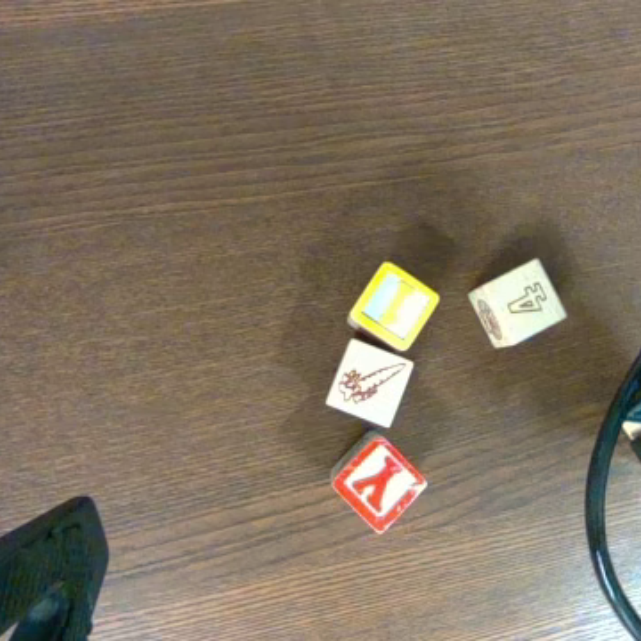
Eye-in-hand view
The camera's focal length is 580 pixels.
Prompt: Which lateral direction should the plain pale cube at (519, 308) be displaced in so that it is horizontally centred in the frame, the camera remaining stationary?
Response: Left.

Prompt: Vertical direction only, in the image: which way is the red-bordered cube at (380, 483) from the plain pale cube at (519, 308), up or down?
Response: Down.

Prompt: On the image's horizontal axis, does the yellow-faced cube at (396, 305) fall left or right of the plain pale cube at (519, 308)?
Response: Left.

